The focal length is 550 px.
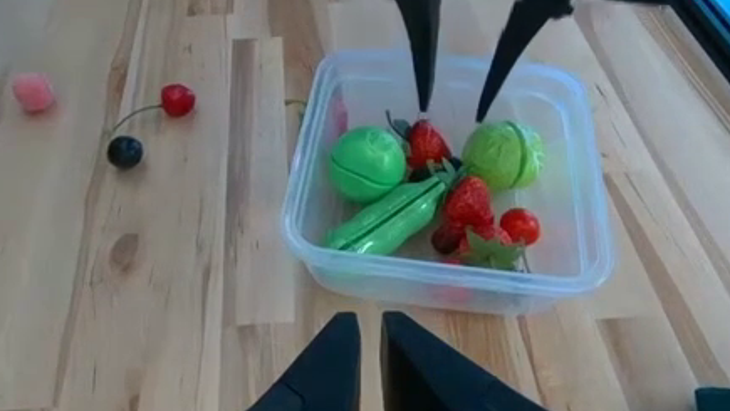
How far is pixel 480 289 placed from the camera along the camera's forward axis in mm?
297

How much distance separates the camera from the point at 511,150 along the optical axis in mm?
378

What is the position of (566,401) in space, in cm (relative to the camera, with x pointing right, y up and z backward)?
(11.0, -10.8, -30.4)

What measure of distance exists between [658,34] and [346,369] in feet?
1.959

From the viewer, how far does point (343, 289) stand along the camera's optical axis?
12.90 inches

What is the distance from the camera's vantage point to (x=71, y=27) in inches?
19.29

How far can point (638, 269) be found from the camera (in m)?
0.375

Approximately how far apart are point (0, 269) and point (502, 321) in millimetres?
320

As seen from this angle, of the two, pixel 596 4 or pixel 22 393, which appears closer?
pixel 22 393

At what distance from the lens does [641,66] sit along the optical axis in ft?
1.739

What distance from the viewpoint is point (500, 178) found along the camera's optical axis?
380 millimetres

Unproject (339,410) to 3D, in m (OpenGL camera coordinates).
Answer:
(-0.003, -0.025, -0.065)

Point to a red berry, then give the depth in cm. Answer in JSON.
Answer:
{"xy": [178, 99], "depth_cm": 42.1}

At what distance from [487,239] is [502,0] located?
0.329 meters

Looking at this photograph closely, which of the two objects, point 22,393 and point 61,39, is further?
point 61,39

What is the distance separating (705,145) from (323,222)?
322mm

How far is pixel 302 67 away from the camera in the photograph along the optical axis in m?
0.479

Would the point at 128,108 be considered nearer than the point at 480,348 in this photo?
No
